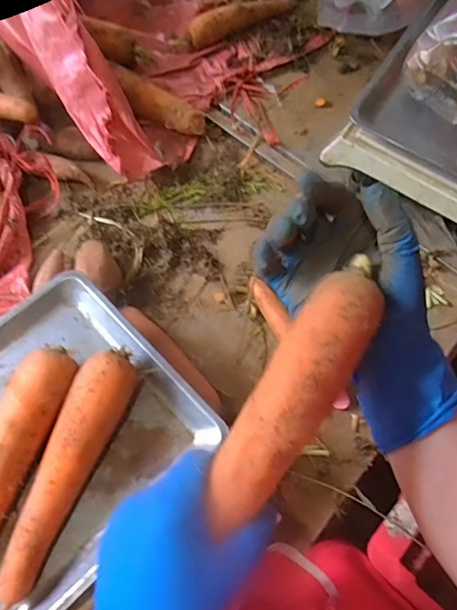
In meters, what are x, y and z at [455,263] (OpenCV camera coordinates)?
(0.290, -0.053, 0.593)

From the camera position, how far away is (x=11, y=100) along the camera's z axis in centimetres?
59.3

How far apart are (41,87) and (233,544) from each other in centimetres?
65.8

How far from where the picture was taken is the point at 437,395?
0.292 m

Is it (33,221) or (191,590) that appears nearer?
(191,590)

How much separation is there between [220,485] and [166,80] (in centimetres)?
62.5

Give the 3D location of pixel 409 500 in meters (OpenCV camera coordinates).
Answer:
(0.128, 0.138, 0.323)

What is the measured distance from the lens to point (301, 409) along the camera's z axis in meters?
0.249

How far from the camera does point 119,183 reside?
2.098ft

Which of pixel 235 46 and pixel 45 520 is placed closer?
pixel 45 520

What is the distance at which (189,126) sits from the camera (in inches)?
25.39

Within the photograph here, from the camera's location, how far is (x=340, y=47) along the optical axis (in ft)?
2.414

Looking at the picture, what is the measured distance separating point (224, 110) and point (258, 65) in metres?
0.095

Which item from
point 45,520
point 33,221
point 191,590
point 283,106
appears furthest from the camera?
point 283,106

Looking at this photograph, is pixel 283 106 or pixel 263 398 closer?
pixel 263 398

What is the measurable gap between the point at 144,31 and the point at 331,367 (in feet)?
2.244

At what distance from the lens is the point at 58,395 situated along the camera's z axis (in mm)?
398

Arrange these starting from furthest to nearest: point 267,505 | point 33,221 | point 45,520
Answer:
point 33,221 → point 45,520 → point 267,505

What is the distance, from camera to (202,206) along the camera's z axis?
0.632m

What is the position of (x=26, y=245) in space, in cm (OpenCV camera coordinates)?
(-25.7, -7.5, 58.9)

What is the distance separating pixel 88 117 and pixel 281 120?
0.268 m

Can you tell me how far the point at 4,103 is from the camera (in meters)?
0.592

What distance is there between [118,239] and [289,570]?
0.418 metres
